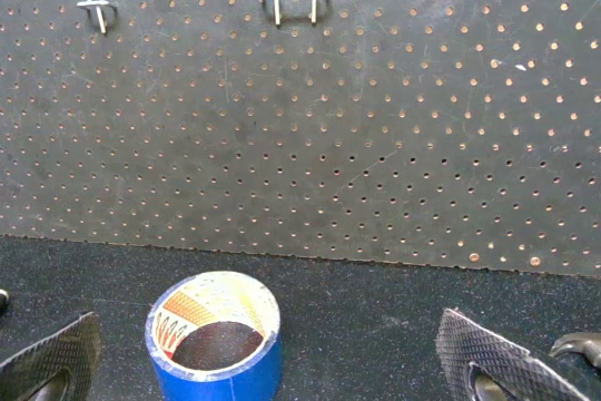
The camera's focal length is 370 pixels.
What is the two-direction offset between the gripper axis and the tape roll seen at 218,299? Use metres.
0.042m left, then 0.123m down
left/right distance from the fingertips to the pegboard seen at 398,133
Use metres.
0.102m right
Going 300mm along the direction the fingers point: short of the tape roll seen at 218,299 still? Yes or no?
no
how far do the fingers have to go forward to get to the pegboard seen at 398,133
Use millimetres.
221mm
